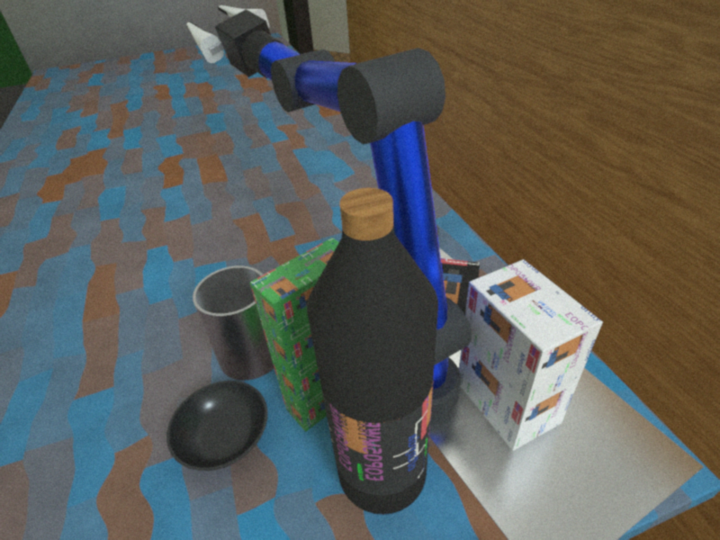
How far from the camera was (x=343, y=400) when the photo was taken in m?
0.322

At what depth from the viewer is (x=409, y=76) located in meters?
0.332

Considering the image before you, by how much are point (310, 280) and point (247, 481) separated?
0.736 ft

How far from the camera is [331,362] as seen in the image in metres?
0.299

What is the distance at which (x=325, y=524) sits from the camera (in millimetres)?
426

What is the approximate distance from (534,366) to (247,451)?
0.281 meters

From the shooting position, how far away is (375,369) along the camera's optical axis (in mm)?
288

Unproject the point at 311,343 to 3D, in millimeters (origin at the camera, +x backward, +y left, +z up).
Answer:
(-430, 45, -68)

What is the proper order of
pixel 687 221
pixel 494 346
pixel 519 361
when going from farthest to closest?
pixel 687 221, pixel 494 346, pixel 519 361

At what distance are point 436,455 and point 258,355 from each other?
0.735 feet

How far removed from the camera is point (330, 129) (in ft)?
3.573

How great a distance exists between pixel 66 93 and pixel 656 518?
1699mm

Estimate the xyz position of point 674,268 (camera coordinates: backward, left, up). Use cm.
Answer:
(-75.7, -51.3, 0.2)

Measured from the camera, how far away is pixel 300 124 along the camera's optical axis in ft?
3.673

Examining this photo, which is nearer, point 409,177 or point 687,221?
point 409,177

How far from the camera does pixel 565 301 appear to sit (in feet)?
1.326

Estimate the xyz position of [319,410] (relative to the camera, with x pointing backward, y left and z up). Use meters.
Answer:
(-0.494, 0.044, -0.150)

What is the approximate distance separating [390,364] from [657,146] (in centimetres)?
67.6

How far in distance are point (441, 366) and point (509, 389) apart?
0.224 ft

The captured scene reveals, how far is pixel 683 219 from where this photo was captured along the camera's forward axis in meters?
0.718

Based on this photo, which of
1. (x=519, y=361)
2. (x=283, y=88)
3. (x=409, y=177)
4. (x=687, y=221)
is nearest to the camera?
(x=409, y=177)
